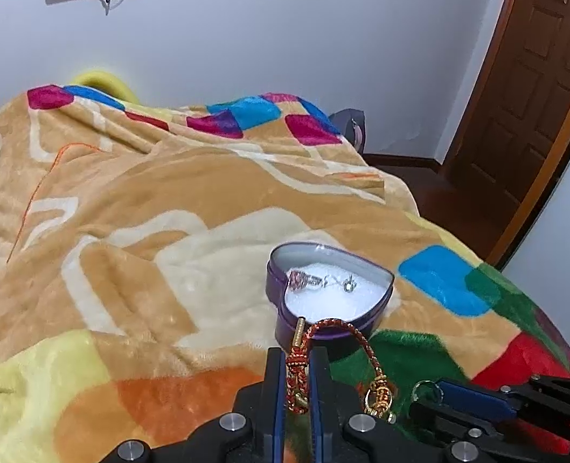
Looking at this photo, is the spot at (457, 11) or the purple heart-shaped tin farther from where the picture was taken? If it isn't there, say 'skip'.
The spot at (457, 11).
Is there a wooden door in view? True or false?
True.
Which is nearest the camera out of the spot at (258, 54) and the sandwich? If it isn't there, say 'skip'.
skip
